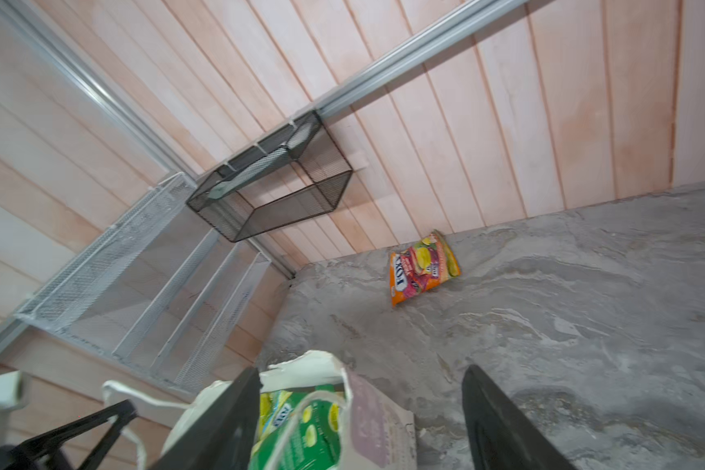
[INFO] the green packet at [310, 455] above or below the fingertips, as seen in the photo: Below
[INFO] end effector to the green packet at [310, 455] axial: 9 centimetres
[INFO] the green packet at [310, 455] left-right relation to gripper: Left
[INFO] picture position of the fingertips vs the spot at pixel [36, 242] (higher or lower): Lower
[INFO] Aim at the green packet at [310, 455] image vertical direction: Down
